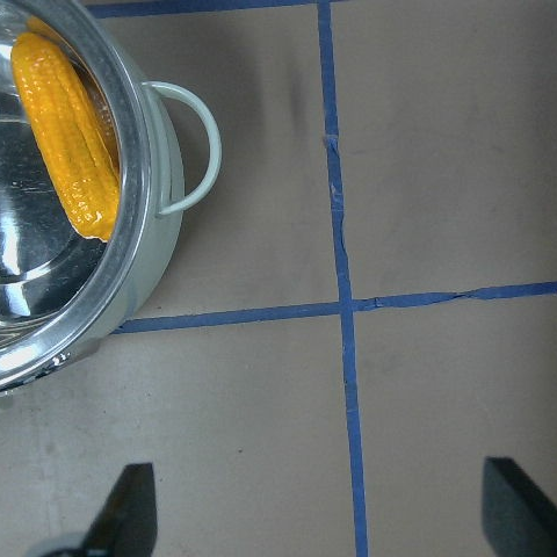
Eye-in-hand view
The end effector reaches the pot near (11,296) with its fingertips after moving 20 cm left, 3 cm up and 22 cm forward.
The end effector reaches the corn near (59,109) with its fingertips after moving 14 cm left, 14 cm up and 17 cm forward.
